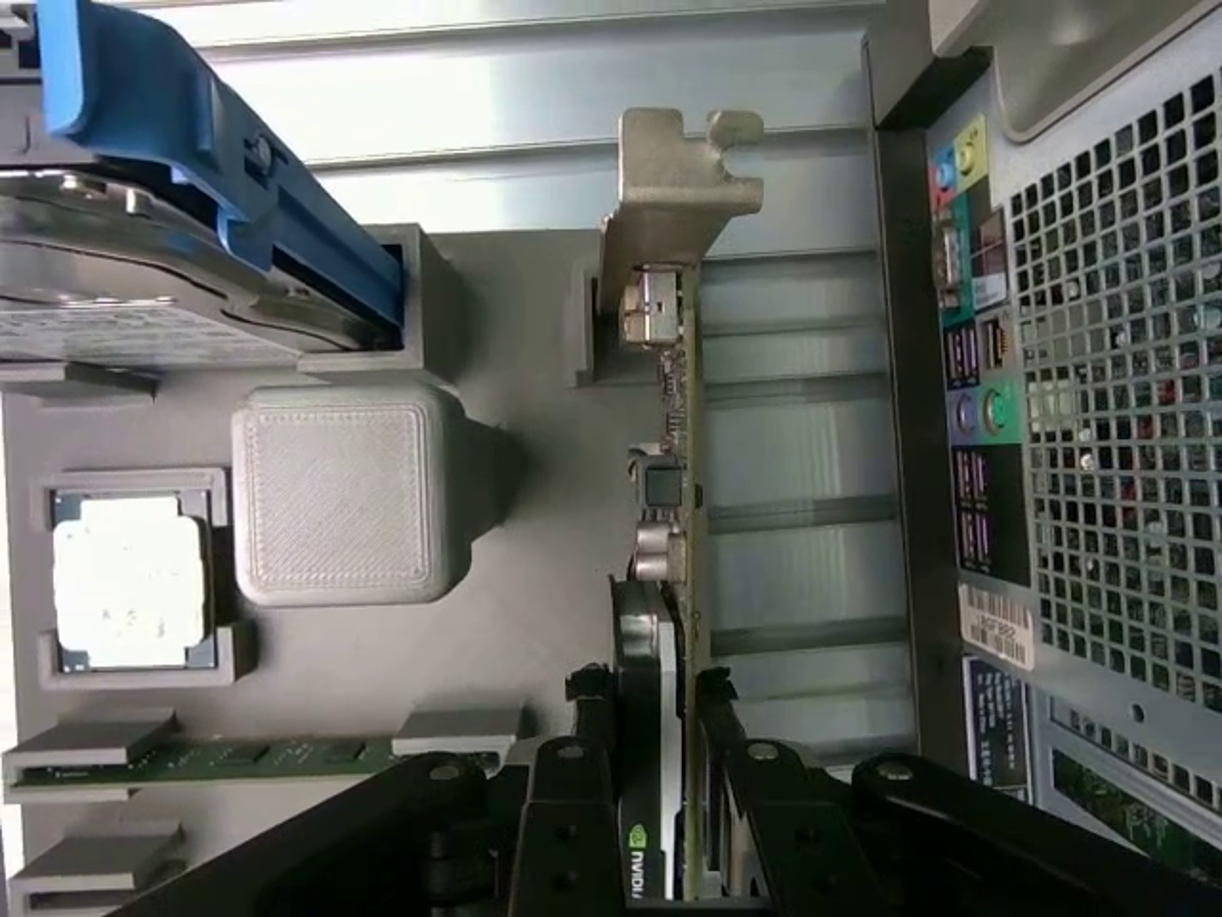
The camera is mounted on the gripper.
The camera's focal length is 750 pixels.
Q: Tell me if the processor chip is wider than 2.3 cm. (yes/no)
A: Yes.
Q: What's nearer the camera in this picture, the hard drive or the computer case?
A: hard drive
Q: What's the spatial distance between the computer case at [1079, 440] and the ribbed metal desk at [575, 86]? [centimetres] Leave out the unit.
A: 18
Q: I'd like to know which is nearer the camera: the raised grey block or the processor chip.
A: raised grey block
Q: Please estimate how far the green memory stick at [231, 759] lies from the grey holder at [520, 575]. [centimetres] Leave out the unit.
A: 10
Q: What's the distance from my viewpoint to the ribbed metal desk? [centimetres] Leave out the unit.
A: 24
